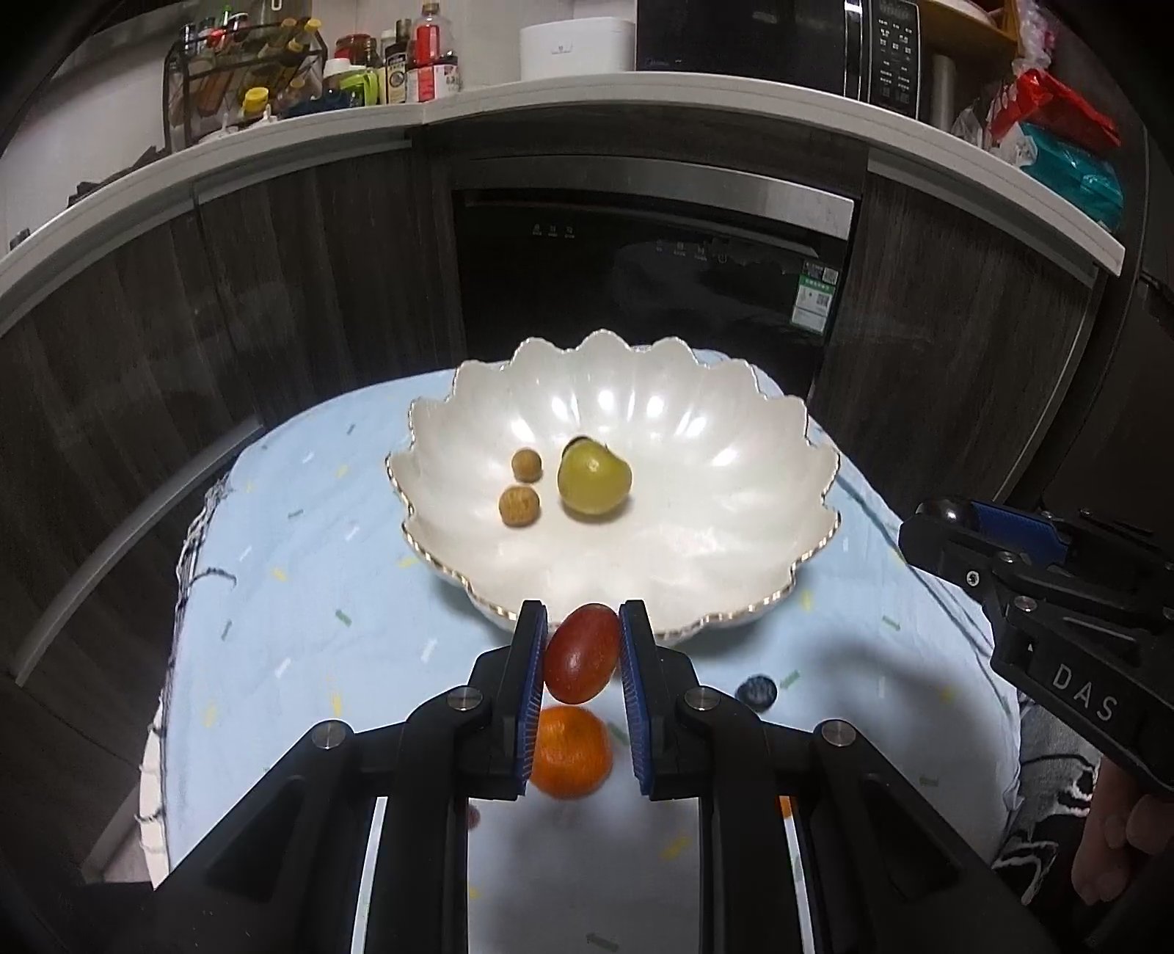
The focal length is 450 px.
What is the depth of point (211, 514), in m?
0.296
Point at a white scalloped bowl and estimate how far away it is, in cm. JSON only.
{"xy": [715, 528], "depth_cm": 29.6}
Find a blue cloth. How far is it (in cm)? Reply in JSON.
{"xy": [315, 617], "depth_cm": 24.4}
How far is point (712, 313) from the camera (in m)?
0.523
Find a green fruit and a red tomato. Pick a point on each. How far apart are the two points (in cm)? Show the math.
Green fruit: at (593, 478), depth ~ 28.0 cm
Red tomato: at (580, 660), depth ~ 10.5 cm
Gap across the image ~ 5.3 cm
Depth gap = 28.0 - 10.5 = 17.5 cm
Total distance = sqrt(gap across the image**2 + depth gap**2) = sqrt(5.3**2 + 17.5**2) = 18.3 cm
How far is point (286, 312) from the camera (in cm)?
48.5
